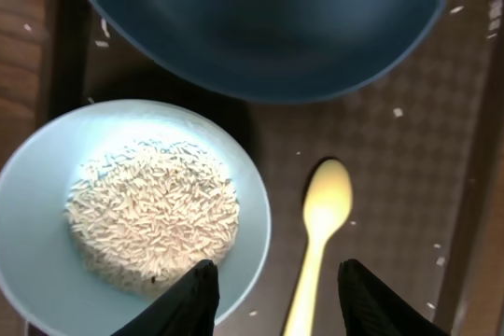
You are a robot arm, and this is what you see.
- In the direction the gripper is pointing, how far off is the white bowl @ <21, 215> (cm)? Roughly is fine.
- about 4 centimeters
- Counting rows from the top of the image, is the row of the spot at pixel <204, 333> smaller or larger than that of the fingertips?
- larger
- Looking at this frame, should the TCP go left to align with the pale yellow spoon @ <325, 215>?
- no
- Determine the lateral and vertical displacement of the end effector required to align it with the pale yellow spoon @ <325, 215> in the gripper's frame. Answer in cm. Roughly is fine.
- right 3 centimeters / down 5 centimeters
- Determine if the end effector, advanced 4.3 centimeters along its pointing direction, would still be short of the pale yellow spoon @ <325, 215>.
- yes
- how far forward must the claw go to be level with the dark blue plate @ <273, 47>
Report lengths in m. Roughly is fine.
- about 0.13 meters
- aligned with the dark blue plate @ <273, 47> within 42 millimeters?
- no
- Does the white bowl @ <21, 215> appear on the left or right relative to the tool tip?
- left
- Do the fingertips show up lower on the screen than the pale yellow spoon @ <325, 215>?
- yes
